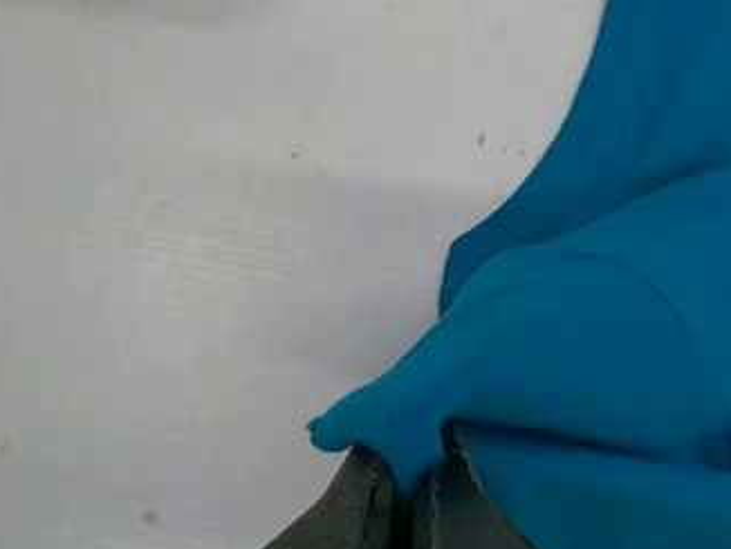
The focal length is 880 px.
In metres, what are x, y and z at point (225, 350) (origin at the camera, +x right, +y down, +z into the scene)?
(-0.055, 0.030, 0.356)

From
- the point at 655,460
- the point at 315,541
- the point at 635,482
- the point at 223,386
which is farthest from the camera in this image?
the point at 223,386

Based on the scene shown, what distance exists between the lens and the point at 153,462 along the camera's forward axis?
35.0 cm

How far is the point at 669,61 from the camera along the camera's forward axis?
370 millimetres

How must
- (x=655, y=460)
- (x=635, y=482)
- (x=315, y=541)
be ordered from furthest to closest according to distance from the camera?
(x=655, y=460) > (x=635, y=482) > (x=315, y=541)

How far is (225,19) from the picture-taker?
0.377 meters

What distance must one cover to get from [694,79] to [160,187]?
0.756ft

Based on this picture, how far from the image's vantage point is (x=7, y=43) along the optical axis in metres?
0.377

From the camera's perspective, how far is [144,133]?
1.215 feet

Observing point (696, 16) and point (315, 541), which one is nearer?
point (315, 541)

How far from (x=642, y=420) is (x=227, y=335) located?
0.165m

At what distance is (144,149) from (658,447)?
0.776 feet

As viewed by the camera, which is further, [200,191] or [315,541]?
[200,191]

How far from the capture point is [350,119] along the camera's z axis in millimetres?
370

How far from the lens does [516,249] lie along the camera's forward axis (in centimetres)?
32.4

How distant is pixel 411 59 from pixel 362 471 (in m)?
0.282

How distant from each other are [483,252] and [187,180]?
12.4 centimetres

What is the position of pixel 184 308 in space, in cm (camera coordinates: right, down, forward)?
(-7.1, 1.4, 35.9)

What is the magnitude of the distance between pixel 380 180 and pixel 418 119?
0.101 ft

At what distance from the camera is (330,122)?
0.370 meters

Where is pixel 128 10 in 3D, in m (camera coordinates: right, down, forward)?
(-0.097, -0.110, 0.379)

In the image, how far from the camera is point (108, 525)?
0.347 m

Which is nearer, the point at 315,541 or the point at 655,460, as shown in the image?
the point at 315,541
